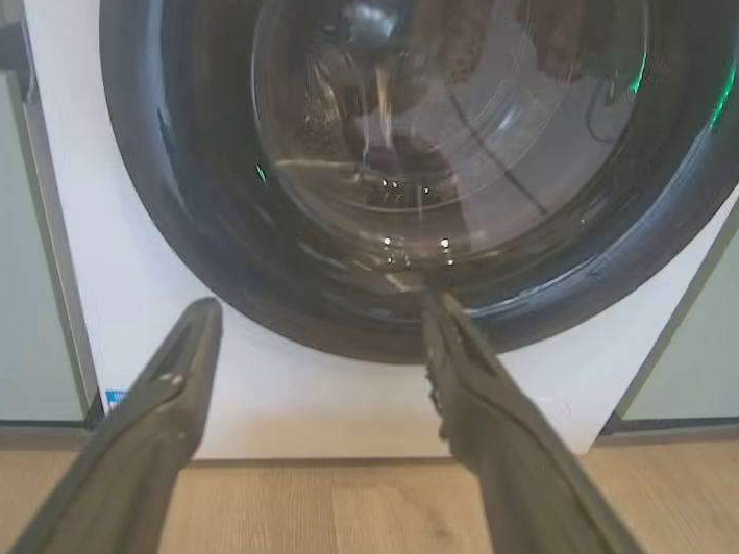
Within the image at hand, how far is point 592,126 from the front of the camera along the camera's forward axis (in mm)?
418

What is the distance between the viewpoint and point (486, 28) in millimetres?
379

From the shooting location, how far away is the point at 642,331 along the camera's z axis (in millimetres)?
571

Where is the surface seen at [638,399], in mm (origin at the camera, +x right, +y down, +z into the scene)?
(332, 151, 663)

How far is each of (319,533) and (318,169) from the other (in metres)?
0.407

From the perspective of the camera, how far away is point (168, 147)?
13.74 inches

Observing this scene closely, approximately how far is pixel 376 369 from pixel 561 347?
197 millimetres

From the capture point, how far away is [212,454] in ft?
1.972

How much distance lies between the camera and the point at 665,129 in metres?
0.402

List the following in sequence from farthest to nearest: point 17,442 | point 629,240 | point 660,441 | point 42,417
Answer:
point 660,441 → point 17,442 → point 42,417 → point 629,240

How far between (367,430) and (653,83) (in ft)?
1.456

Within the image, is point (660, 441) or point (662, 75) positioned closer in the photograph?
point (662, 75)

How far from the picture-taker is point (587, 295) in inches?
18.33

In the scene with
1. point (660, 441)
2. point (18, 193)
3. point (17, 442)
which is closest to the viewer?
point (18, 193)

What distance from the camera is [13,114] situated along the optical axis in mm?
344

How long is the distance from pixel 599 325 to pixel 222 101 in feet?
1.419

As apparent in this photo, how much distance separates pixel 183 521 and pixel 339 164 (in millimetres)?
433

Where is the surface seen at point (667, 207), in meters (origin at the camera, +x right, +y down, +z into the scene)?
(0.243, -0.057, 0.429)

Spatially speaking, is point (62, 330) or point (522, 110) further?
point (62, 330)

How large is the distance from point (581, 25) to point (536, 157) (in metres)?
0.107

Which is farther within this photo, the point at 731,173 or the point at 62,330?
the point at 62,330

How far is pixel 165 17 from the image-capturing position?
0.302 metres

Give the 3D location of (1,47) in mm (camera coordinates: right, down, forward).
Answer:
(-249, -155, 317)
